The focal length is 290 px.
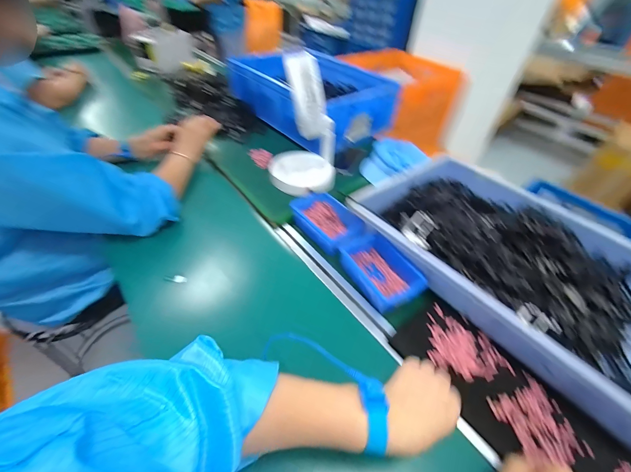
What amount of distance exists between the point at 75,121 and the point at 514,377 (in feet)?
4.899

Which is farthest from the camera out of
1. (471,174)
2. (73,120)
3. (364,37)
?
(364,37)

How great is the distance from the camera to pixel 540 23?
4.726 feet

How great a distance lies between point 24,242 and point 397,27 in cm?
170.2

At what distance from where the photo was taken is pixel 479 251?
0.529 meters

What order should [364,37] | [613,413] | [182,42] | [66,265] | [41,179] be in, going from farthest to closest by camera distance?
[364,37] > [182,42] > [66,265] > [41,179] > [613,413]

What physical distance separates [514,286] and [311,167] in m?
0.503

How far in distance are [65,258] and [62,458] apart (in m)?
0.632

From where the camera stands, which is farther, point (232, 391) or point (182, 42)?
point (182, 42)

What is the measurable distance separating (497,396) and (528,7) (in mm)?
1924

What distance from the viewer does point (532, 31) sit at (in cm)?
148.6

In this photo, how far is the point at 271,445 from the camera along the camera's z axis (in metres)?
0.283

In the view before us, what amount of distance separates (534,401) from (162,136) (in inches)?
37.19

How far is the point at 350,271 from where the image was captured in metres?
0.560

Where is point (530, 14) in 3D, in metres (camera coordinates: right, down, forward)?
(1.089, -1.125, 1.468)

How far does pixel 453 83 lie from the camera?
4.262 ft

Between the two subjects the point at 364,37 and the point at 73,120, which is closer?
the point at 73,120

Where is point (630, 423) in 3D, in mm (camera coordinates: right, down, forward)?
(380, 227, 350)

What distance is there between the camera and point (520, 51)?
1.554 m

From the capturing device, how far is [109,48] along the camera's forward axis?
5.229 feet

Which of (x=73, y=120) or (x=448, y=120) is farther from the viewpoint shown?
(x=448, y=120)

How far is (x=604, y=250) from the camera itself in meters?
0.584

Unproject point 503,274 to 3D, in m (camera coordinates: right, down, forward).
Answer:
(0.321, 0.066, 0.494)
